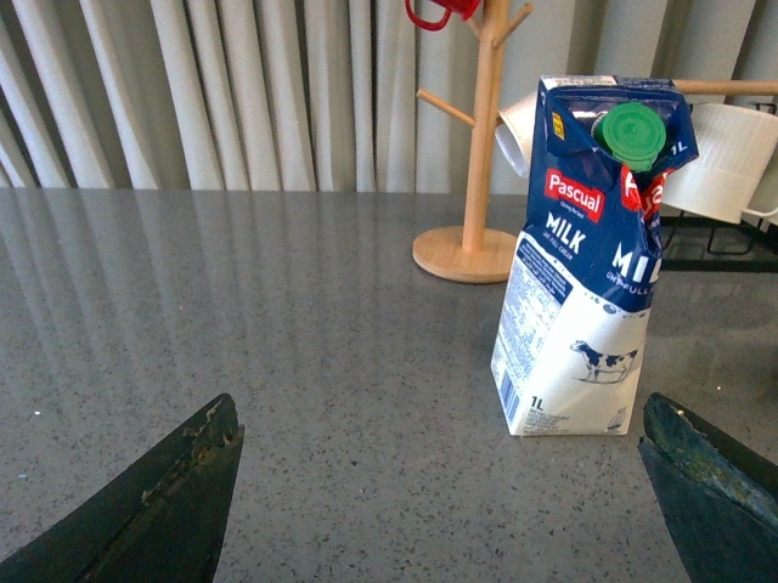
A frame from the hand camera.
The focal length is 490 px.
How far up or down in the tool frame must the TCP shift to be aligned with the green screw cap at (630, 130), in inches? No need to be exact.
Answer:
1 in up.
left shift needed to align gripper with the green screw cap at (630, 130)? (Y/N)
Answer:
N.
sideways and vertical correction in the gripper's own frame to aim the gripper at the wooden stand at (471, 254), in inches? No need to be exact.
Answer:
3 in to the right, 6 in down.
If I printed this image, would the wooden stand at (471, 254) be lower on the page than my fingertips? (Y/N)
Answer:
N.
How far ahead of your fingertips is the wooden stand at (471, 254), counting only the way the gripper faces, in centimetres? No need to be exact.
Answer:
38 cm.
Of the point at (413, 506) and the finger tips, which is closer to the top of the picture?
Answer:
The finger tips.
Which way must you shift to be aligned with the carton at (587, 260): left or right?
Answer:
Right.
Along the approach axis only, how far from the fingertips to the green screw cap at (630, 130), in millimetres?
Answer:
154 mm.
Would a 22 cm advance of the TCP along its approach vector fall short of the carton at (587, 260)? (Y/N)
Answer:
N.
